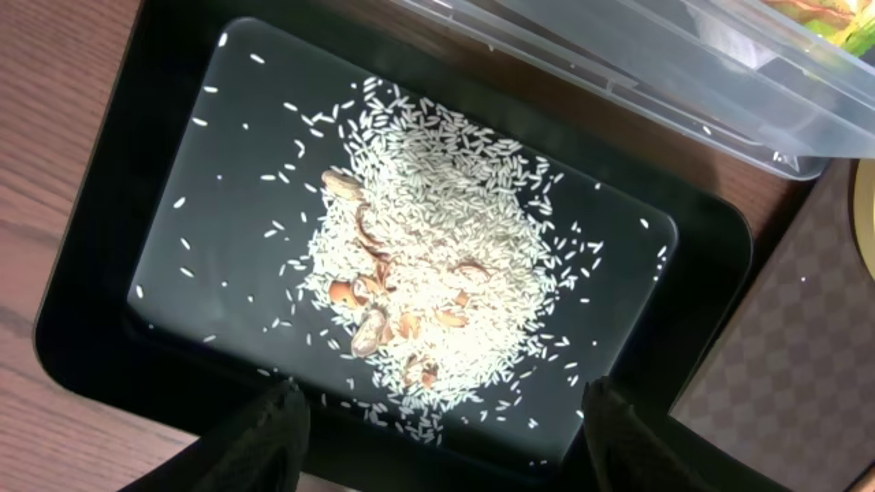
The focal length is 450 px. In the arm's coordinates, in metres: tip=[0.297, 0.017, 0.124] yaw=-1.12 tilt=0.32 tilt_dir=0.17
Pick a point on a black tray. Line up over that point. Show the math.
Black tray: pixel (168, 380)
Going straight down, the gripper lands at: (415, 276)
Error right in the picture ≈ -0.119 m
Error up in the picture ≈ -0.048 m
Picture right, in the arm's axes = (cos(yaw), sin(yaw)) = (cos(-1.12), sin(-1.12)) = (0.436, -0.900)
Picture up, in the arm's axes = (-sin(yaw), cos(yaw)) = (0.900, 0.436)
Move = error right · picture right + error up · picture up = -0.119 · (0.436, -0.900) + (-0.048) · (0.900, 0.436) = (-0.095, 0.086) m
New position = tip + move = (0.297, 0.017) + (-0.095, 0.086) = (0.202, 0.103) m
Length of the move = √((-0.095)² + 0.086²) = 0.128 m
Already lined up (within 0.02 m)? 0.128 ≥ 0.02, so no
